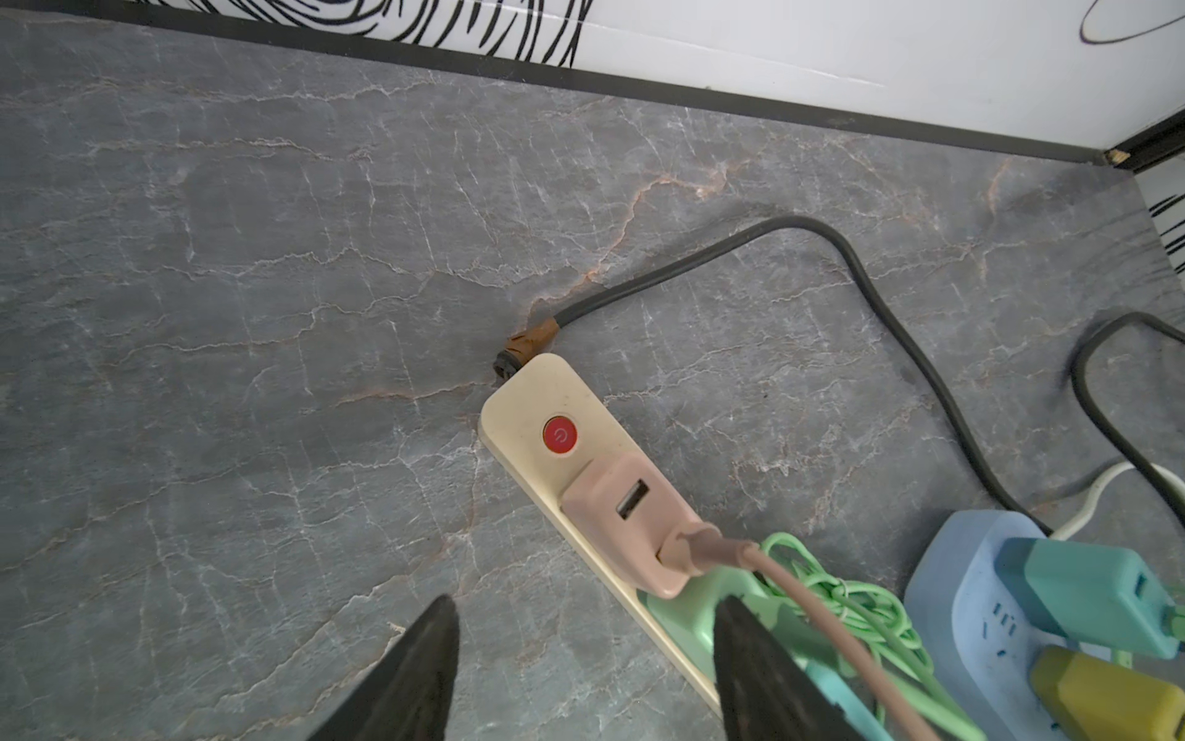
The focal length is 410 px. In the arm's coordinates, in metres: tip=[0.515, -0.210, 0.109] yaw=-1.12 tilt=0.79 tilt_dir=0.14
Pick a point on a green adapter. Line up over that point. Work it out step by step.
Green adapter: pixel (692, 610)
Where the gripper would land: (525, 555)
Error right in the image ~ 0.039 m
Error up in the image ~ -0.008 m
Image right, in the arm's axes = (cos(yaw), sin(yaw)) = (cos(-1.12), sin(-1.12)) = (0.436, -0.900)
Image up, in the arm's axes = (-sin(yaw), cos(yaw)) = (0.900, 0.436)
Move = error right * image right + error up * image up = 0.039 * (0.436, -0.900) + (-0.008) * (0.900, 0.436) = (0.010, -0.039) m
Target = tip + move = (0.515, -0.210) + (0.010, -0.039) = (0.525, -0.249) m
Length of the move = sqrt(0.010**2 + (-0.039)**2) = 0.040 m
Lined up before moving (within 0.02 m)? 0.040 >= 0.02, so no
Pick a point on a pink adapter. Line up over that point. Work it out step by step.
Pink adapter: pixel (629, 519)
Where the gripper would land: (525, 555)
Error right in the image ~ 0.020 m
Error up in the image ~ 0.017 m
Image right, in the arm's axes = (cos(yaw), sin(yaw)) = (cos(-1.12), sin(-1.12)) = (0.436, -0.900)
Image up, in the arm's axes = (-sin(yaw), cos(yaw)) = (0.900, 0.436)
Move = error right * image right + error up * image up = 0.020 * (0.436, -0.900) + 0.017 * (0.900, 0.436) = (0.024, -0.011) m
Target = tip + move = (0.515, -0.210) + (0.024, -0.011) = (0.539, -0.221) m
Length of the move = sqrt(0.024**2 + (-0.011)**2) = 0.026 m
Lined up before moving (within 0.02 m)? 0.026 >= 0.02, so no
